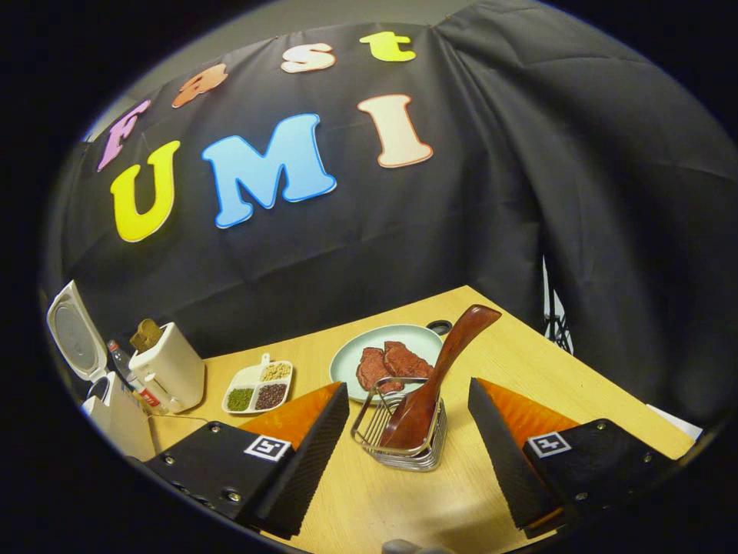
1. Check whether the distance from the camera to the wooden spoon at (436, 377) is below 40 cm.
yep
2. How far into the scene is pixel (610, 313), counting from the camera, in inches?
I'd say 15.4 in.
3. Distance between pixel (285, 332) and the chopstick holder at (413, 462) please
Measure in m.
Roughly 0.584 m.
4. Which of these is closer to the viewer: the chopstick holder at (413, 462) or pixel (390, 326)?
Should be the chopstick holder at (413, 462).
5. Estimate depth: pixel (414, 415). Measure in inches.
It's roughly 8.2 in from the lens.
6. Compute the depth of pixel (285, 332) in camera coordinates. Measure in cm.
The depth is 69.3 cm.
